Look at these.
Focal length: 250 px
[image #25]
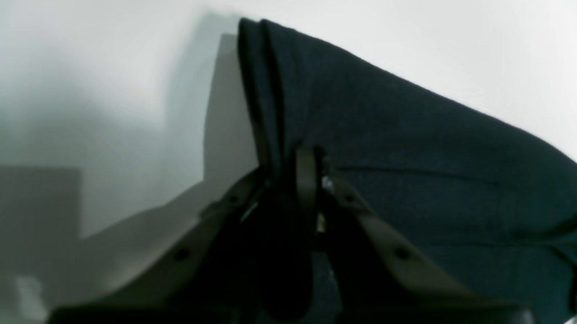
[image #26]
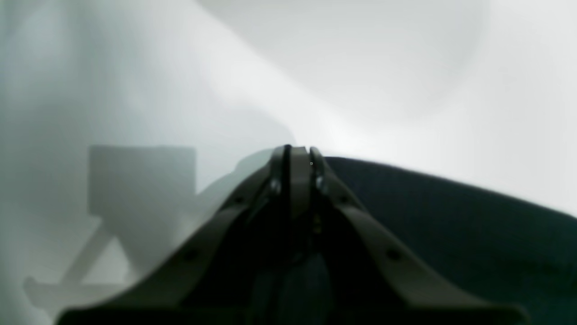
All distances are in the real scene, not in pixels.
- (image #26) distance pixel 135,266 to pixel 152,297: 4 inches
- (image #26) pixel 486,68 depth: 5 inches
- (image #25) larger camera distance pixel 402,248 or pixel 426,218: pixel 426,218
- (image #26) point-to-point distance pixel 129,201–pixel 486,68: 8 inches
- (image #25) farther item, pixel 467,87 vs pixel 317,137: pixel 467,87
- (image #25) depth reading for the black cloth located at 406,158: 6 inches
